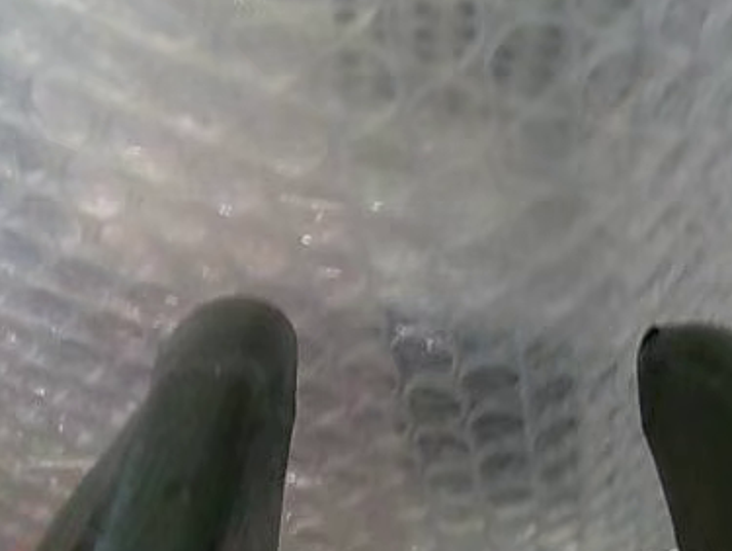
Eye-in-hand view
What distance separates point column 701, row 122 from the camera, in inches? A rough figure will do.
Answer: 4
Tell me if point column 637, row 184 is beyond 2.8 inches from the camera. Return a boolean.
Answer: True
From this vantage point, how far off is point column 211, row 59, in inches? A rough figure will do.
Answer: 4
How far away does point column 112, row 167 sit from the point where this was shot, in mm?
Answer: 105
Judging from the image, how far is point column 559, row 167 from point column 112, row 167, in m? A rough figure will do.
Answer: 0.06
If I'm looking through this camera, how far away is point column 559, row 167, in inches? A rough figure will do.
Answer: 4
